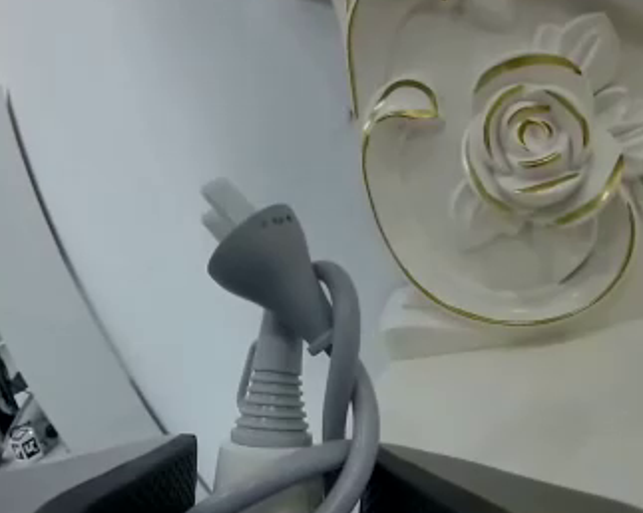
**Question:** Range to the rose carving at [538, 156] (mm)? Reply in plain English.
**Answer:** The range from the camera to the rose carving at [538, 156] is 99 millimeters.

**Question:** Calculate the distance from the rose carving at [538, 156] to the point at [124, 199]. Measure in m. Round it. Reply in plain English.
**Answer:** Measured point to point, the rose carving at [538, 156] and the point at [124, 199] are 0.46 meters apart.

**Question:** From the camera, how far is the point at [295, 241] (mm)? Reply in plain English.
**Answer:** From the viewpoint of this photo, the point at [295, 241] is 74 millimeters away.

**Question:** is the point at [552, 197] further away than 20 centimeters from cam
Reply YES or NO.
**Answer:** NO.

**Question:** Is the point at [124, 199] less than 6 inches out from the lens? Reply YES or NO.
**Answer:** NO.

